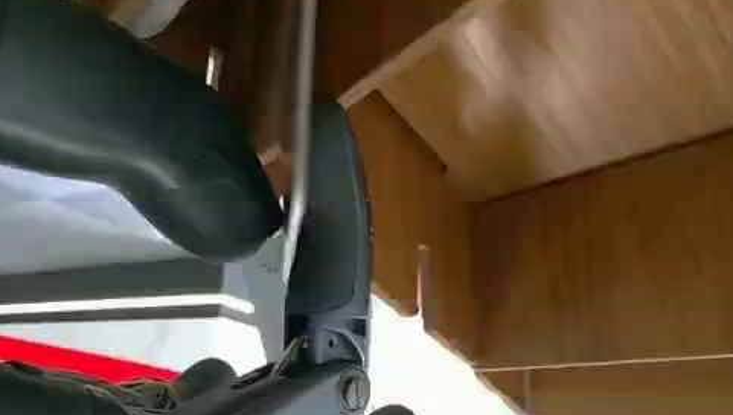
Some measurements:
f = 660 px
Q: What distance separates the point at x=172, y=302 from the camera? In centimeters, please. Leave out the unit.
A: 332
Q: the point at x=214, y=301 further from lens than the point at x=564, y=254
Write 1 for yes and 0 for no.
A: 1
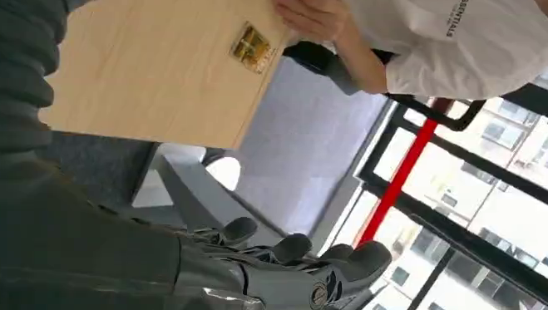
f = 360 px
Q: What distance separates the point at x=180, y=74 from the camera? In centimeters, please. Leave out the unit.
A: 51
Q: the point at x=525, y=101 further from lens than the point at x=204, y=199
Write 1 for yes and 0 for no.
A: 1
